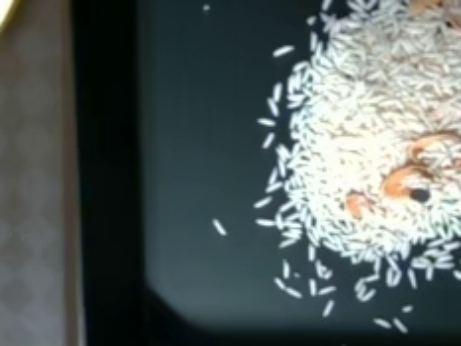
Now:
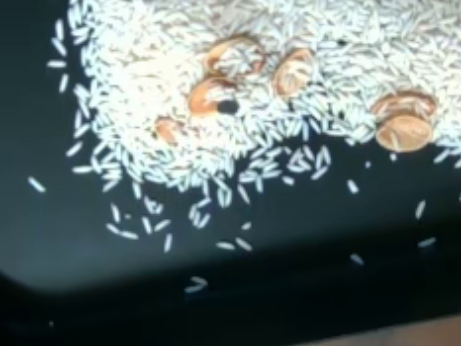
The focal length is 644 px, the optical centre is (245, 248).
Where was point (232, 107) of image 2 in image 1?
[423, 196]
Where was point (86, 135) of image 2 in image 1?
[277, 192]
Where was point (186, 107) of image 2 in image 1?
[381, 187]
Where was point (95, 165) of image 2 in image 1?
[279, 221]
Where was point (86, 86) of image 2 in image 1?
[288, 147]
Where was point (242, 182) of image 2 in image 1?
[413, 267]
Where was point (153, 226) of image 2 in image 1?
[318, 289]
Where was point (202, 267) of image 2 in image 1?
[355, 338]
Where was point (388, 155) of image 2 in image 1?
out of view
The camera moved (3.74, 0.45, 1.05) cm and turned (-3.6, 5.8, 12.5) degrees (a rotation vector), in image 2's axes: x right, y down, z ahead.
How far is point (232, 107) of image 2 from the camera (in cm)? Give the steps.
Same point in image 1: (423, 196)
Lens distortion: small
Corrected for the turn = (423, 196) rotated by (3.6, -5.8, -12.5) degrees = (337, 127)
Shift in x = 337 − 232 = 105 px
Pixels from centre = 337 − 245 = 92 px
Depth = (focal length × move right − pixels from centre × move ahead) / shift = (644 × 3.74 − 92 × 1.05) / 105 = (2408.56 − 96.6) / 105 = 2311.96 / 105 = 22.0 cm
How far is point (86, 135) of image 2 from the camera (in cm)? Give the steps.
Same point in image 1: (277, 192)
Lens distortion: small
Corrected for the turn = (277, 192) rotated by (3.6, -5.8, -12.5) degrees = (195, 153)
Shift in x = 195 − 86 = 109 px
Pixels from centre = 195 − 245 = -50 px
Depth = (focal length × move right − pixels from centre × move ahead) / shift = (644 × 3.74 − (-50) × 1.05) / 109 = (2408.56 − (-52.5)) / 109 = 2461.06 / 109 = 22.6 cm
